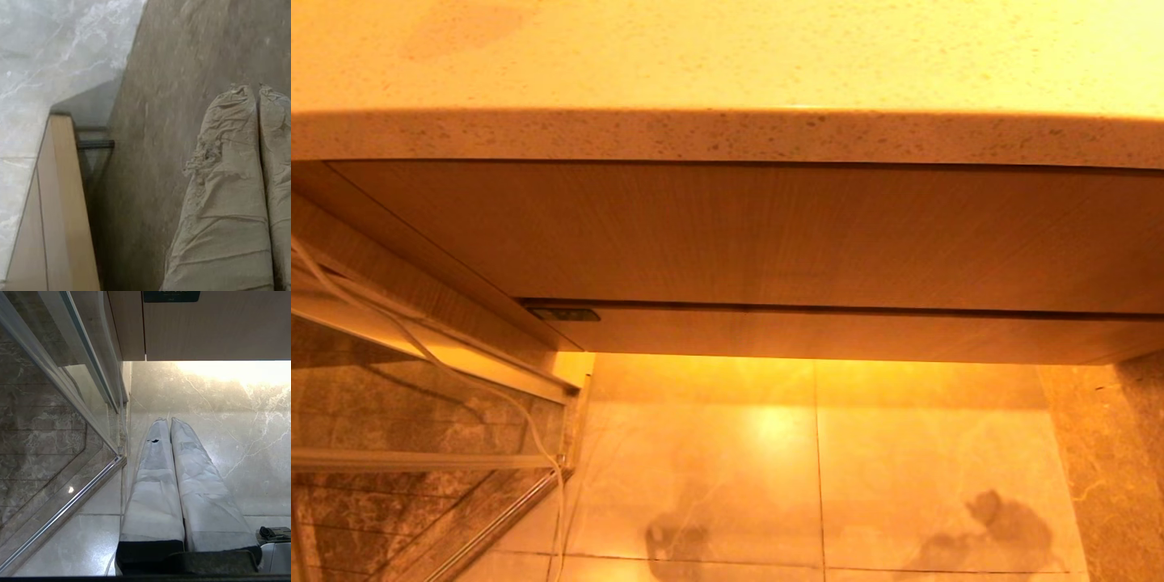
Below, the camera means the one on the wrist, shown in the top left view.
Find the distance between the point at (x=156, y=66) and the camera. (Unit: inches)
That's 28.3 in.

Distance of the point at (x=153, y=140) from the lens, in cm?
I'd estimate 72.5 cm.

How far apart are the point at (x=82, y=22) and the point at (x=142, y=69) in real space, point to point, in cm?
It's about 13.1 cm.

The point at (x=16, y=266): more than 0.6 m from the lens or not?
Yes

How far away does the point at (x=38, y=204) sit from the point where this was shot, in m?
About 0.941 m from the camera.

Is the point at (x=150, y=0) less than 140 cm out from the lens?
Yes

